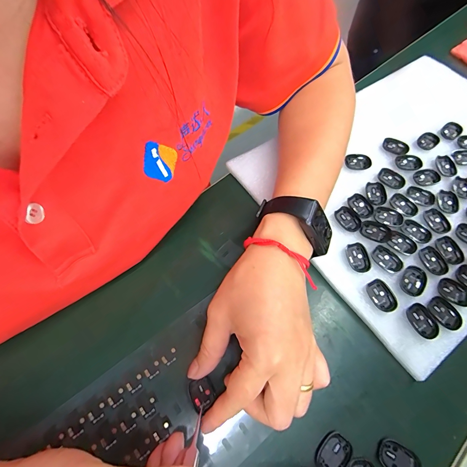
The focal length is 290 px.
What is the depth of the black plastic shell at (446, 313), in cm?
23.9
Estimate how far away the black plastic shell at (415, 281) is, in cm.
25.2
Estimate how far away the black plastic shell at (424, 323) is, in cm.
23.6
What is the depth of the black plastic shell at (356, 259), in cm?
26.0
